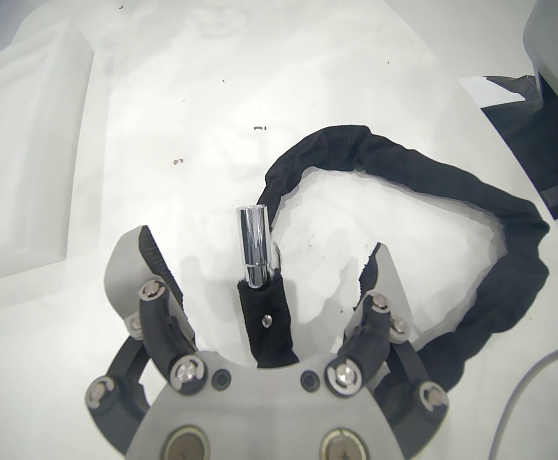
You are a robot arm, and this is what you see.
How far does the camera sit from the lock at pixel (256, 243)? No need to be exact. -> 117 mm
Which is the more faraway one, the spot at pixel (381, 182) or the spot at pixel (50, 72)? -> The spot at pixel (50, 72)
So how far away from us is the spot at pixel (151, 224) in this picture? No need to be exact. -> 169 mm
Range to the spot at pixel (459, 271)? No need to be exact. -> 137 mm
